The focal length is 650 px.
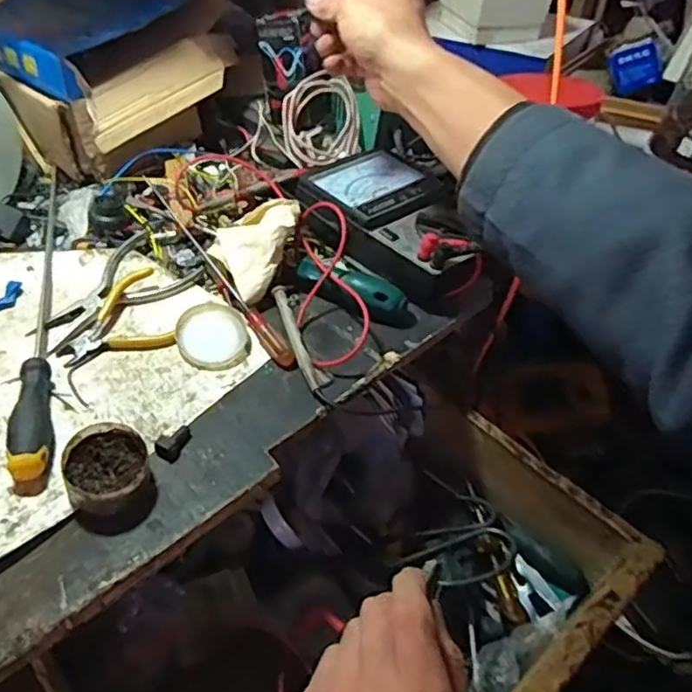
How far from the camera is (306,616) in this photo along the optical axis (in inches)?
19.84

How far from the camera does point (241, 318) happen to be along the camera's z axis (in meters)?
0.517

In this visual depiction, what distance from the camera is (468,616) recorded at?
53.7 centimetres

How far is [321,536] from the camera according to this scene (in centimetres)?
57.0

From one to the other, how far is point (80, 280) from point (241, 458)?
0.769ft

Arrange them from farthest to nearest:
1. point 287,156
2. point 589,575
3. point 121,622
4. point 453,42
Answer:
point 453,42 > point 287,156 > point 589,575 > point 121,622

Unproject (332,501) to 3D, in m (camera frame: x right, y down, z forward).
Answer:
(-0.018, 0.137, 0.585)

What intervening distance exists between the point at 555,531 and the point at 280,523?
0.224 meters

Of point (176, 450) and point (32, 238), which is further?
point (32, 238)

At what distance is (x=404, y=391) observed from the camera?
612 millimetres

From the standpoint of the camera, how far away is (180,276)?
55.4 centimetres

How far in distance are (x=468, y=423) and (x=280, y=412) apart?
196 mm

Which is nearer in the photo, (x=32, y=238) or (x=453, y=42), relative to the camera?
(x=32, y=238)

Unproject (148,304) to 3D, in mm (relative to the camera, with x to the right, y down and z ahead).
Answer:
(-171, -35, 529)

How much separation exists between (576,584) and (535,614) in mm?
43

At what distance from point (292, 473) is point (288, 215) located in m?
0.226

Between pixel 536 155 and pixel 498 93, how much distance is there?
0.061 meters

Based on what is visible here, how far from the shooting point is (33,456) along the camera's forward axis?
0.388 m

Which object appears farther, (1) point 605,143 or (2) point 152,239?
(2) point 152,239

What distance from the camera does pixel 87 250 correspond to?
56.6 centimetres

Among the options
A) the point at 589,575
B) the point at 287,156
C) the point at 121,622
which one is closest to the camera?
the point at 121,622

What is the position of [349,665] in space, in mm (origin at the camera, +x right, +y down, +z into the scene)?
(-2, 165, 350)

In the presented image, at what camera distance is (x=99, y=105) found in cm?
58.7
